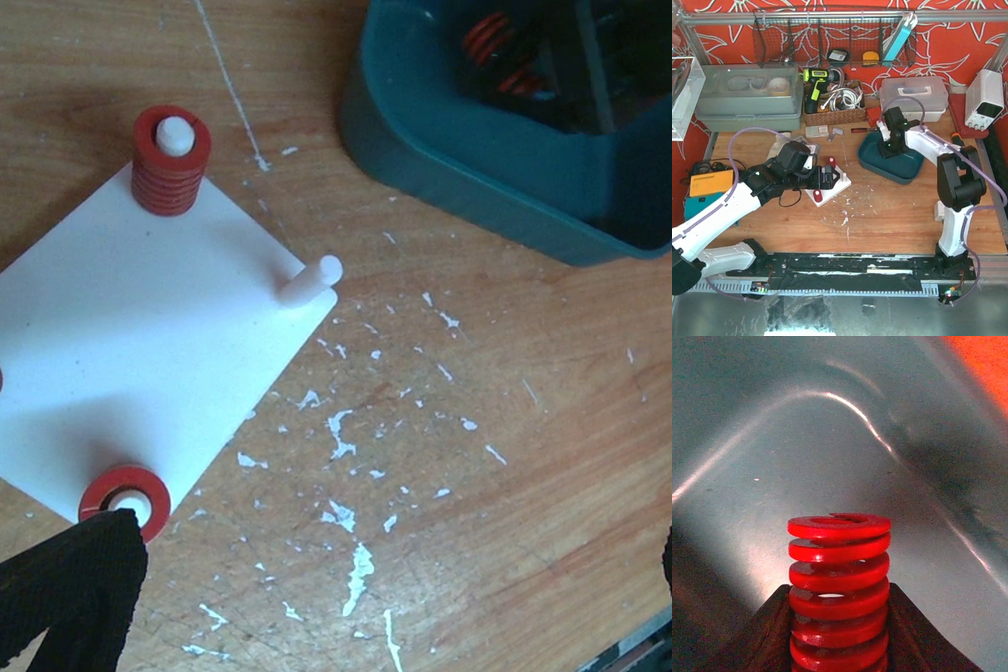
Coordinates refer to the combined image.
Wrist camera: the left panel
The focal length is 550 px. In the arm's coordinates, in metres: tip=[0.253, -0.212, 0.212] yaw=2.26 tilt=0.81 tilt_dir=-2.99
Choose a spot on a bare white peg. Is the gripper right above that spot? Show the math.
Bare white peg: pixel (309, 285)
Going straight down, the gripper lands at: (215, 493)
Gap right in the picture: about 0.024 m
Gap up in the picture: about 0.092 m
Picture right, in the arm's axes = (cos(yaw), sin(yaw)) = (cos(2.26), sin(2.26)) = (-0.636, 0.772)
Picture up, in the arm's axes = (-sin(yaw), cos(yaw)) = (-0.772, -0.636)
Move = gap right * picture right + gap up * picture up = 0.024 * (-0.636, 0.772) + 0.092 * (-0.772, -0.636) = (-0.086, -0.040) m
New position = tip + move = (0.253, -0.212) + (-0.086, -0.040) = (0.167, -0.252) m
Distance to move = sqrt((-0.086)^2 + (-0.040)^2) = 0.095 m
Lined up (within 0.02 m)? 0.095 >= 0.02, so no
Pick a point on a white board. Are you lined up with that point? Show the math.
White board: pixel (123, 351)
Going straight down, the gripper lands at: (215, 493)
Gap right in the picture: about -0.047 m
Gap up in the picture: about 0.064 m
Picture right, in the arm's axes = (cos(yaw), sin(yaw)) = (cos(2.26), sin(2.26)) = (-0.636, 0.772)
Picture up, in the arm's axes = (-sin(yaw), cos(yaw)) = (-0.772, -0.636)
Move = gap right * picture right + gap up * picture up = -0.047 * (-0.636, 0.772) + 0.064 * (-0.772, -0.636) = (-0.020, -0.077) m
New position = tip + move = (0.253, -0.212) + (-0.020, -0.077) = (0.233, -0.289) m
Distance to move = sqrt((-0.020)^2 + (-0.077)^2) = 0.080 m
Lined up (within 0.02 m)? 0.080 >= 0.02, so no
